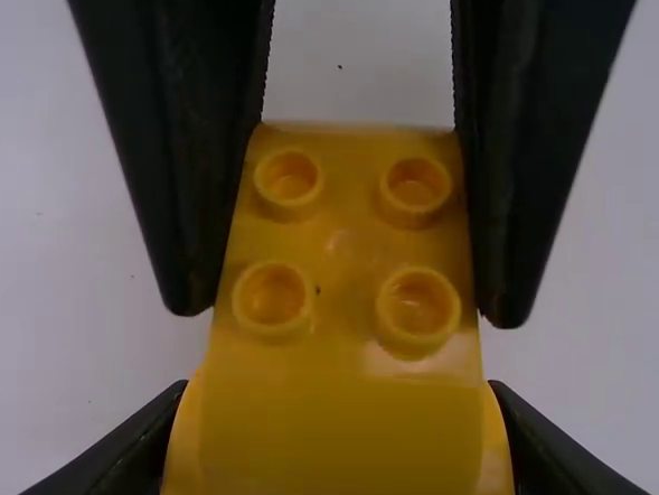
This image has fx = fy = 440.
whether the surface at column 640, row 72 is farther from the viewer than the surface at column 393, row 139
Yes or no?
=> yes
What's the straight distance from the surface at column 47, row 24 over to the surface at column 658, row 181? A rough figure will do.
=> 8 in
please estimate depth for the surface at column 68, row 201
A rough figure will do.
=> 5 in
